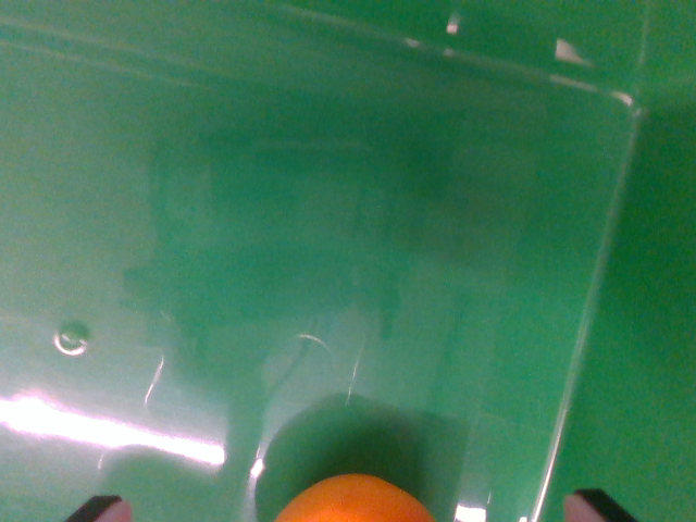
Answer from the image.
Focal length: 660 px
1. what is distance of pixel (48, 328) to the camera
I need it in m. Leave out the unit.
0.21
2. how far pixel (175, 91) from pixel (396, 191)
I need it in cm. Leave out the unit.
8
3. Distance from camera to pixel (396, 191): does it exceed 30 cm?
Nope
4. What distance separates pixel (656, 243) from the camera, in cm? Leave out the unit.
22
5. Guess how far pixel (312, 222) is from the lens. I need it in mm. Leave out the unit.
219
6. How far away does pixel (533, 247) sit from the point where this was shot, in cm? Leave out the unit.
23
